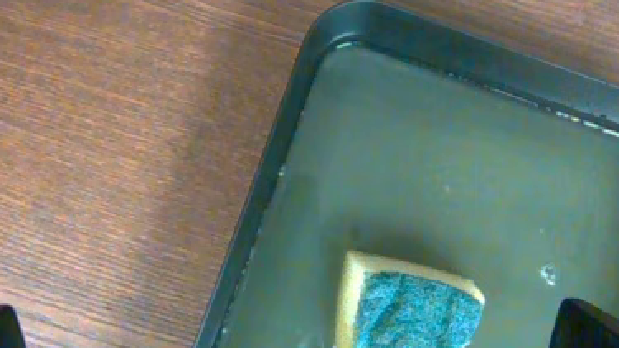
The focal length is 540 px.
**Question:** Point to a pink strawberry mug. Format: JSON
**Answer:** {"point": null}

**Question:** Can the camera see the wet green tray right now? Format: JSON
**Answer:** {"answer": true}

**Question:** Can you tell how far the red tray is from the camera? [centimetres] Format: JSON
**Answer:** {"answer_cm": null}

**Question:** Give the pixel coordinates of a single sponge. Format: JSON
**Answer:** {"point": [398, 342]}

